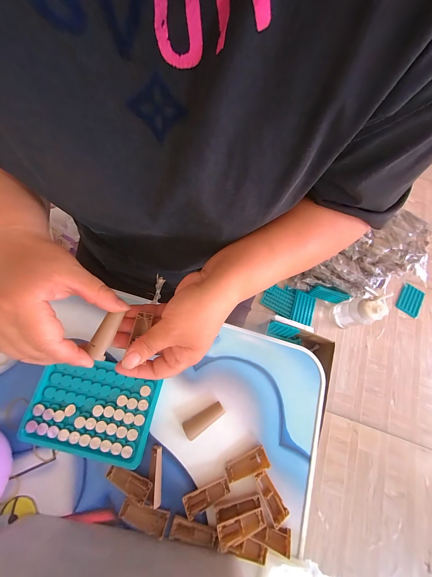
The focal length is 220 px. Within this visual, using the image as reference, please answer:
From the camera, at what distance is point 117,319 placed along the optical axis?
0.21m

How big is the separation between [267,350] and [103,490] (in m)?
0.24

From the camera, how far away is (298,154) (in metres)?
0.16

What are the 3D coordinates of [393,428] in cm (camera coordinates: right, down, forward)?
(60.7, 47.9, 74.1)

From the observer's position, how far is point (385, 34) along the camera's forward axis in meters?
0.11

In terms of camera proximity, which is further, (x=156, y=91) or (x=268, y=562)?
(x=268, y=562)

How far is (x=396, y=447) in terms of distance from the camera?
72.4cm

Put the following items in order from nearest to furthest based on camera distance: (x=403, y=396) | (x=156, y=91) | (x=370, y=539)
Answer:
(x=156, y=91)
(x=370, y=539)
(x=403, y=396)

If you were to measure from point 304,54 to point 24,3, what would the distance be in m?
0.16

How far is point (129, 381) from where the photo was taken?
25.1cm

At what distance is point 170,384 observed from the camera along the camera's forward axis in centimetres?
26.5

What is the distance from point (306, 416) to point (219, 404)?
107mm

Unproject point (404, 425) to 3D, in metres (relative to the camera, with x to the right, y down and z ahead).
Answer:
(0.651, 0.474, 0.751)

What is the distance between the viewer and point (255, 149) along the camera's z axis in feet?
0.51

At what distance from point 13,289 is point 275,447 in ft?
0.98

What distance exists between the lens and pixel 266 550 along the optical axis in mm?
220

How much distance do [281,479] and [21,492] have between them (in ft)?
0.91

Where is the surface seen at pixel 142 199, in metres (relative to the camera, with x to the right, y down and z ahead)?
(-0.066, -0.080, 0.196)

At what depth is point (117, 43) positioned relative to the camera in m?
0.14

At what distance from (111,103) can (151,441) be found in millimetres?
323

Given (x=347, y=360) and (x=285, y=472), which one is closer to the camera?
(x=285, y=472)

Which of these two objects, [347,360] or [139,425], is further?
[347,360]

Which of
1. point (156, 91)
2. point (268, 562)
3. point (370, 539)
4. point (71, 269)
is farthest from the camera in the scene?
point (370, 539)
